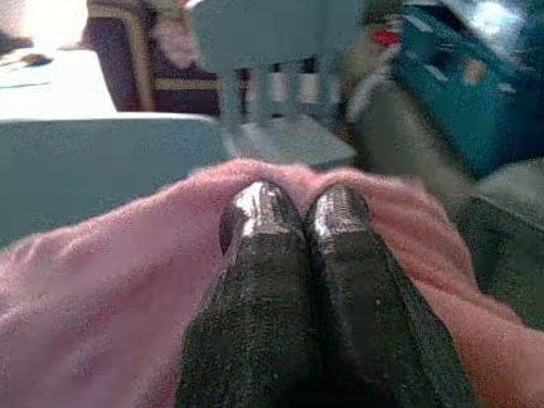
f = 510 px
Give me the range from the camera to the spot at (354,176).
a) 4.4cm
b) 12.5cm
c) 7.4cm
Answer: b
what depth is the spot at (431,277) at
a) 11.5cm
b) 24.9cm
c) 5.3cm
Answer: a
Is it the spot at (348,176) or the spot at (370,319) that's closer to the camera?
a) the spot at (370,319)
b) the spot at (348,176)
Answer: a
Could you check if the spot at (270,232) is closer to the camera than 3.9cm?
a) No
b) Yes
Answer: a
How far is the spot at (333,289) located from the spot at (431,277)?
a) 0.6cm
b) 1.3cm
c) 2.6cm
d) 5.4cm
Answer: d
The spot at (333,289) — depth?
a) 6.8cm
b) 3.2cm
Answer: a
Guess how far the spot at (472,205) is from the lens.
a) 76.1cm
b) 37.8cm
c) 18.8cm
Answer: a
